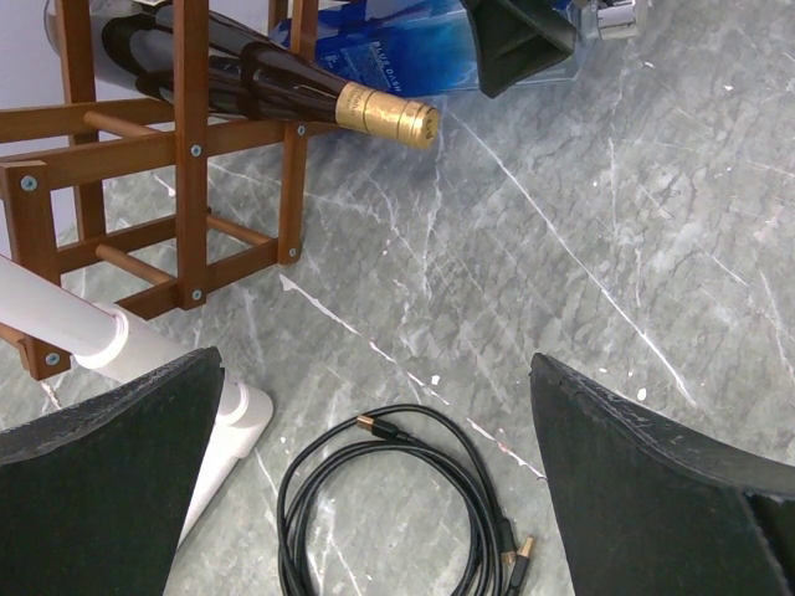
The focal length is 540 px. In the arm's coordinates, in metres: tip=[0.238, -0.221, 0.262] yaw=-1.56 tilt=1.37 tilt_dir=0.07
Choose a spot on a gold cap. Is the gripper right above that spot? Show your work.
Gold cap: pixel (373, 112)
Going straight down, the gripper lands at: (487, 487)
Gap right in the picture ≈ -0.043 m
Gap up in the picture ≈ 0.215 m
Picture right, in the arm's axes = (cos(yaw), sin(yaw)) = (cos(-1.56), sin(-1.56)) = (0.011, -1.000)
Picture up, in the arm's axes = (-sin(yaw), cos(yaw)) = (1.000, 0.011)
Move = gap right * picture right + gap up * picture up = -0.043 * (0.011, -1.000) + 0.215 * (1.000, 0.011) = (0.215, 0.045) m
Target = tip + move = (0.238, -0.221) + (0.215, 0.045) = (0.453, -0.176) m
Distance to move = sqrt(0.215^2 + 0.045^2) = 0.220 m
Lined up (within 0.02 m)? 0.220 >= 0.02, so no
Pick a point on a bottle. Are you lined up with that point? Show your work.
Bottle: pixel (267, 86)
Going straight down, the gripper lands at: (487, 487)
Gap right in the picture ≈ -0.115 m
Gap up in the picture ≈ 0.246 m
Picture right, in the arm's axes = (cos(yaw), sin(yaw)) = (cos(-1.56), sin(-1.56)) = (0.011, -1.000)
Picture up, in the arm's axes = (-sin(yaw), cos(yaw)) = (1.000, 0.011)
Move = gap right * picture right + gap up * picture up = -0.115 * (0.011, -1.000) + 0.246 * (1.000, 0.011) = (0.245, 0.118) m
Target = tip + move = (0.238, -0.221) + (0.245, 0.118) = (0.483, -0.103) m
Distance to move = sqrt(0.245^2 + 0.118^2) = 0.272 m
Lined up (within 0.02 m)? 0.272 >= 0.02, so no
